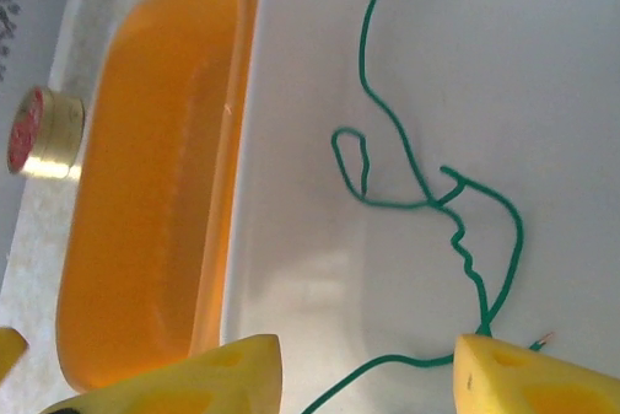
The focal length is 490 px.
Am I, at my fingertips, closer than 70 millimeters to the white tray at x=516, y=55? No.
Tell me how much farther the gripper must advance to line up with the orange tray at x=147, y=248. 21.9 centimeters.
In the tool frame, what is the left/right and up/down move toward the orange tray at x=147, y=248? 15.5 centimeters to the left, 12.3 centimeters down.
